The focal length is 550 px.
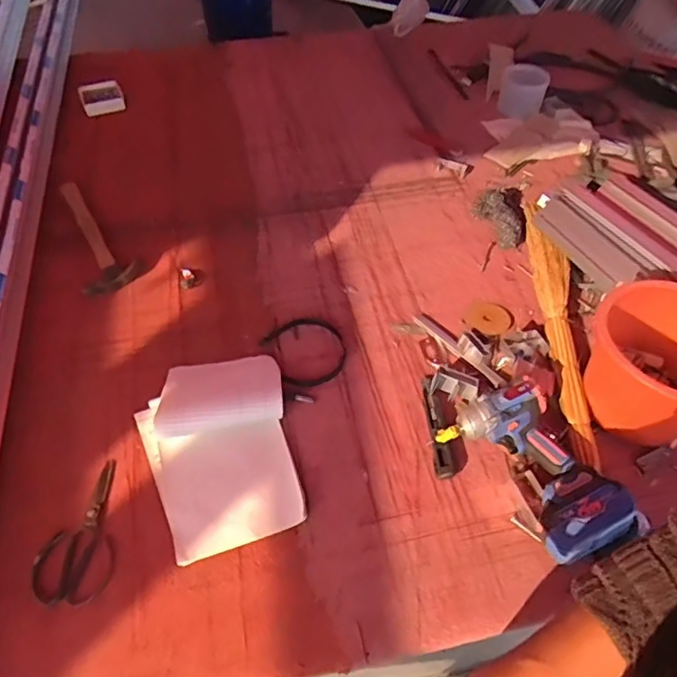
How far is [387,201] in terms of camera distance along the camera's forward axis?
1.21 meters

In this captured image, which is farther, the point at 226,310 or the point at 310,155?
the point at 310,155

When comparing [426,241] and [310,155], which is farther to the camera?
[310,155]

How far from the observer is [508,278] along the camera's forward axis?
1075mm

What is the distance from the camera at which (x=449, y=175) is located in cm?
126.9

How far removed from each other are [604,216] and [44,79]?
1396 millimetres

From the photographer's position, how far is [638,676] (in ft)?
1.18

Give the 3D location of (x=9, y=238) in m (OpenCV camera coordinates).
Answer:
(-0.630, -0.192, 1.051)

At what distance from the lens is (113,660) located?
66.6 cm

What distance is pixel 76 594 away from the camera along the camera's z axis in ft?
2.33

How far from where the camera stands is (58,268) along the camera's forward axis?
1.07 meters

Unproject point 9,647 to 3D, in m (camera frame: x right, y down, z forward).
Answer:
(-0.399, 0.375, 0.666)

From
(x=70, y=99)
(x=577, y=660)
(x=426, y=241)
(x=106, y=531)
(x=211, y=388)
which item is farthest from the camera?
(x=70, y=99)

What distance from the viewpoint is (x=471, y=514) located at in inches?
31.11

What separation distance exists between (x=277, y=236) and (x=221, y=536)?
2.005 feet

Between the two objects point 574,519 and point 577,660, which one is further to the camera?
point 574,519

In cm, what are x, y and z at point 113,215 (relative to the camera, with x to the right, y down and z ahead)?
(-48.3, -26.3, 118.0)

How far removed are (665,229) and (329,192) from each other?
2.283 ft

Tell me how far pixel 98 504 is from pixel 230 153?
90.8cm

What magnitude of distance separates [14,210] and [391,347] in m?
0.80

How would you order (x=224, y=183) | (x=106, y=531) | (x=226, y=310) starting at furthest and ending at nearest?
(x=224, y=183)
(x=226, y=310)
(x=106, y=531)

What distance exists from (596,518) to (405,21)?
153.9 centimetres

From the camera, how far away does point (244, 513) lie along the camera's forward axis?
77.5 cm
